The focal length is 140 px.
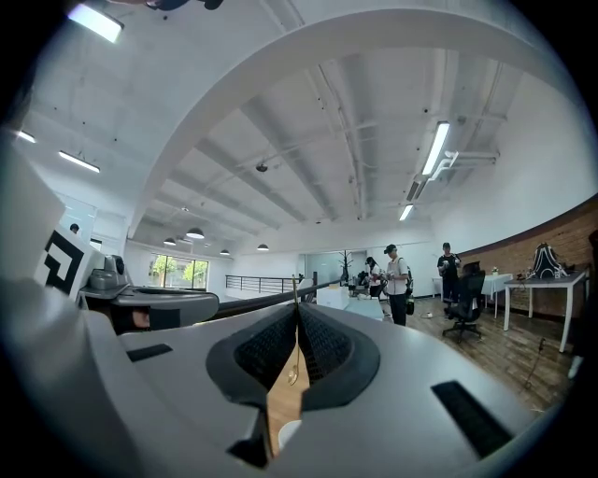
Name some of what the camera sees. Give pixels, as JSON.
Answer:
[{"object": "cup", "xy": [289, 433]}, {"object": "spoon", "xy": [292, 373]}]

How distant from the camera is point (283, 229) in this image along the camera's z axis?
6.856m

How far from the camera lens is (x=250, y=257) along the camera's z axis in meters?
7.397

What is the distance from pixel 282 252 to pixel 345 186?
420.4cm

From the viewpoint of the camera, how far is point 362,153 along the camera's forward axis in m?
2.381

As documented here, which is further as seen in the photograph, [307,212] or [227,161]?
[307,212]

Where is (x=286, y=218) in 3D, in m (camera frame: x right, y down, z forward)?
(-0.596, -0.747, 6.112)

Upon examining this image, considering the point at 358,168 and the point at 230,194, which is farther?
the point at 230,194

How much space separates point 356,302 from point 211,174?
425.3cm

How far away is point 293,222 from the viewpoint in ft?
21.522

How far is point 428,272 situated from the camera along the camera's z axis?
12.484 ft

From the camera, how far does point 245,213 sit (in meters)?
5.017

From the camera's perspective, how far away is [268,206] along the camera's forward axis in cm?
504.2

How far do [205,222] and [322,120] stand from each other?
20.193ft

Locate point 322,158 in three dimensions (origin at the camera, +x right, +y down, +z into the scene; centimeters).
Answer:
(48.4, -165.0, 274.4)

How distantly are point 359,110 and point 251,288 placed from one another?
755.7 cm

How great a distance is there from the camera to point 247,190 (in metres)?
3.997

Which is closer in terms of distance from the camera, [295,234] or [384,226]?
[384,226]
